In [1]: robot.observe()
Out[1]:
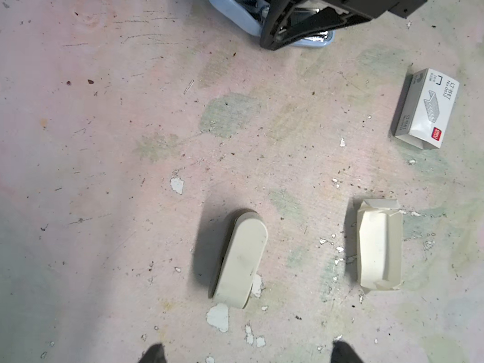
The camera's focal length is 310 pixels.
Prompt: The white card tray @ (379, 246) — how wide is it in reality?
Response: 3.8 cm.

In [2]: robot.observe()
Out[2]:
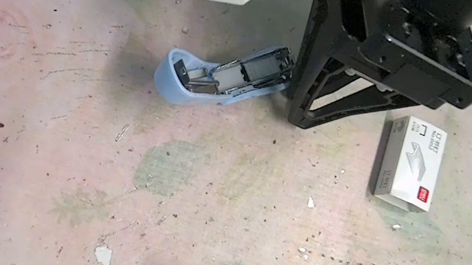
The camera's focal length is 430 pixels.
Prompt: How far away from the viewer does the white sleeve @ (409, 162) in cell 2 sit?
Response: 28.8 cm.

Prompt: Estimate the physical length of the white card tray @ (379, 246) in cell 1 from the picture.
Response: 6.8 cm.

